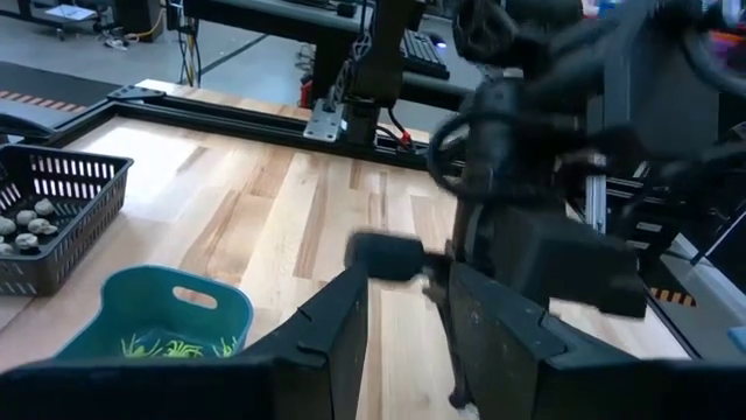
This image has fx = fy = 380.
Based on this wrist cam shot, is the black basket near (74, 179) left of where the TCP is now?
yes
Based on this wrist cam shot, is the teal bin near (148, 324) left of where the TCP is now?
yes
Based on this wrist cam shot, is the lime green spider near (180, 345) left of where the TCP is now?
yes
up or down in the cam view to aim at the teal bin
down
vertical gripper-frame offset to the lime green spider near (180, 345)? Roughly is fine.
down: 0.13 m
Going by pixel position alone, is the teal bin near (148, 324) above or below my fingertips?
below
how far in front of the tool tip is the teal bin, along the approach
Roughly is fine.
0.13 m
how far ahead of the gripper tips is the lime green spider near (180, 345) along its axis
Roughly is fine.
0.12 m
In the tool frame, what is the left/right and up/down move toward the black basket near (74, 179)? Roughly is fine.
left: 0.31 m / down: 0.04 m
